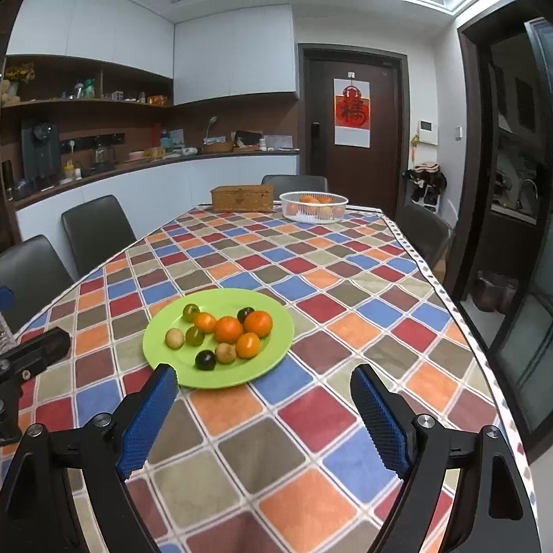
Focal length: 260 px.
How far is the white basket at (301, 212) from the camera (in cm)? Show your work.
Physical size ≈ 22.5 cm
Edge pixels: (281, 205), (345, 210)
Size in the image = √((345 − 281)² + (210 − 205)²) = 64 px
Distance from the camera = focal length × physical size / size in the image = 260 × 22.5 / 64 = 91.4 cm
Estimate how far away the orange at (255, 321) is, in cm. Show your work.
Physical size ≈ 3.8 cm
Edge pixels: (246, 317), (271, 328)
Size in the image = √((271 − 246)² + (328 − 317)²) = 27 px
Distance from the camera = focal length × physical size / size in the image = 260 × 3.8 / 27 = 36.6 cm
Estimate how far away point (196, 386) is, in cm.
27.6
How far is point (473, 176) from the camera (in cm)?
123.1
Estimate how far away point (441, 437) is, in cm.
6.1
